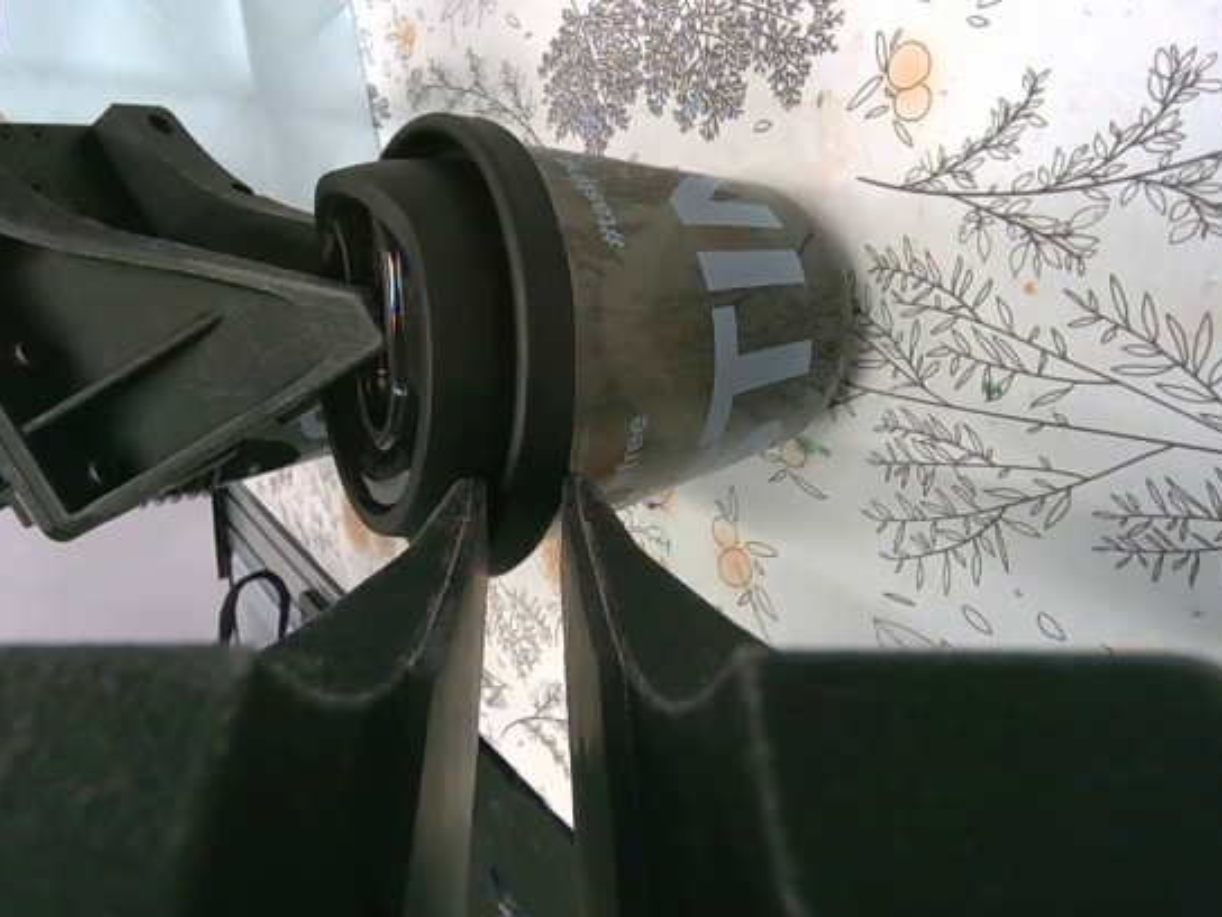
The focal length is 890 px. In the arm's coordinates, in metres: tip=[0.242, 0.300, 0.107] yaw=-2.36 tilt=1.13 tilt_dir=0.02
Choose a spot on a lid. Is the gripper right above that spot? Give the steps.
Lid: pixel (470, 322)
Going straight down, the gripper lands at: (531, 500)
Error right in the picture ≈ -0.004 m
Error up in the picture ≈ 0.030 m
Picture right, in the arm's axes = (cos(yaw), sin(yaw)) = (cos(-2.36), sin(-2.36)) = (-0.710, -0.704)
Picture up, in the arm's axes = (-sin(yaw), cos(yaw)) = (0.704, -0.710)
Move = error right * picture right + error up * picture up = -0.004 * (-0.710, -0.704) + 0.030 * (0.704, -0.710) = (0.024, -0.018) m
Goal = tip + move = (0.242, 0.300) + (0.024, -0.018) = (0.266, 0.282) m
Length of the move = sqrt(0.024^2 + (-0.018)^2) = 0.030 m
Lined up (within 0.02 m)? 0.030 >= 0.02, so no
